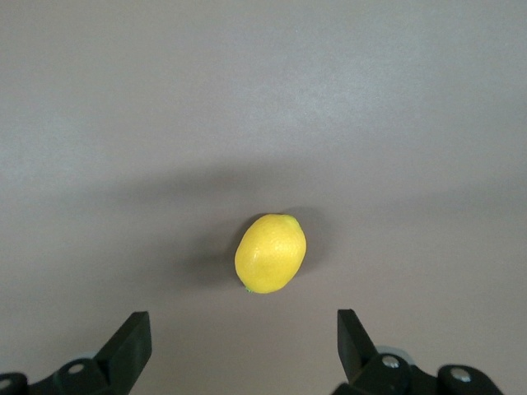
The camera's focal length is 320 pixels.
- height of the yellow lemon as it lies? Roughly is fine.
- roughly 5cm
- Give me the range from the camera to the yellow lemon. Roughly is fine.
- roughly 30cm
